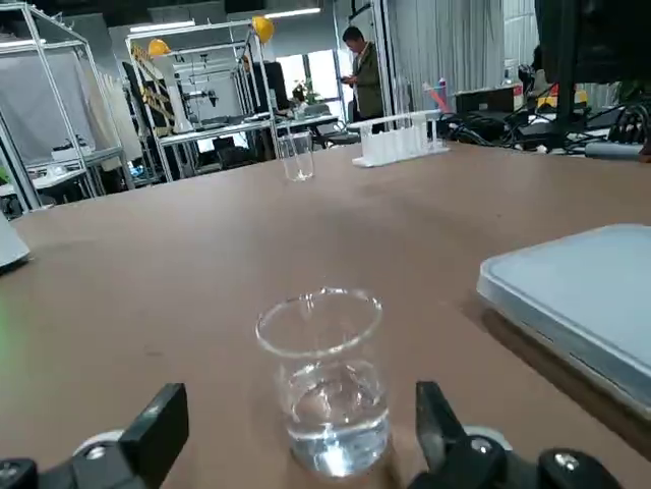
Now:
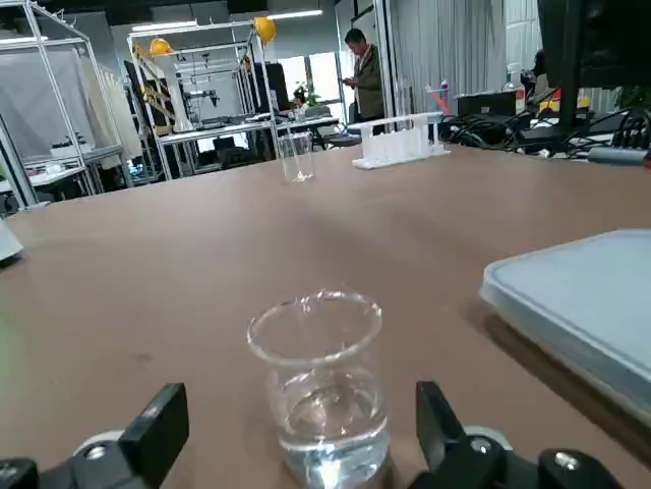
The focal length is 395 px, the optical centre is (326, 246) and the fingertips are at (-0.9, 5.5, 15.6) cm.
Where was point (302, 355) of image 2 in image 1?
[307, 348]
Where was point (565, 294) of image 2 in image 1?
[560, 290]
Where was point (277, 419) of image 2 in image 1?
[284, 409]
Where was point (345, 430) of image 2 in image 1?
[348, 419]
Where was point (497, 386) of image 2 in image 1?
[495, 379]
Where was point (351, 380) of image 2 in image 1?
[354, 372]
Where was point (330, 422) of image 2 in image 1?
[334, 411]
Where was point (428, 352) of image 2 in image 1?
[427, 346]
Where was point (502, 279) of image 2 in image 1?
[499, 275]
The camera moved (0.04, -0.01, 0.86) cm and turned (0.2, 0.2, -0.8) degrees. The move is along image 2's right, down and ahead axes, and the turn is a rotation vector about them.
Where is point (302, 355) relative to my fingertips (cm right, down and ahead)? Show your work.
Same point in image 1: (307, 348)
Lens distortion: small
Corrected for the turn = (307, 348) rotated by (-0.2, -0.2, 0.8) degrees = (304, 349)
Disparity in y = 349 - 355 = -6 px, too small to triangulate
Depth by eye ≈ 18.7 cm
Right of the camera = (x - centre x) * depth / focal length = (302 - 326) * 18.7 / 395 = -1.1 cm
Down from the camera = (y - centre y) * depth / focal length = (355 - 246) * 18.7 / 395 = 5.2 cm
From the fingertips = (right, down, depth) - fingertips = (-1.1, 5.2, 18.7) - (-0.9, 5.5, 15.6) = (-0.2, -0.3, 3.1) cm
Between the fingers? no
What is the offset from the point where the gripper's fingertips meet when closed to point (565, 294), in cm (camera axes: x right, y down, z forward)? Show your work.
Same point in image 1: (560, 290)
Lens distortion: small
Corrected for the turn = (560, 290) rotated by (-0.2, -0.2, 0.8) degrees = (558, 295)
Disparity in x = 558 - 565 = -7 px, too small to triangulate
Depth by eye ≈ 22.2 cm
Right of the camera = (x - centre x) * depth / focal length = (565 - 326) * 22.2 / 395 = 13.4 cm
Down from the camera = (y - centre y) * depth / focal length = (294 - 246) * 22.2 / 395 = 2.7 cm
From the fingertips = (right, down, depth) - fingertips = (13.4, 2.7, 22.2) - (-0.9, 5.5, 15.6) = (14.3, -2.8, 6.6) cm
Between the fingers? no
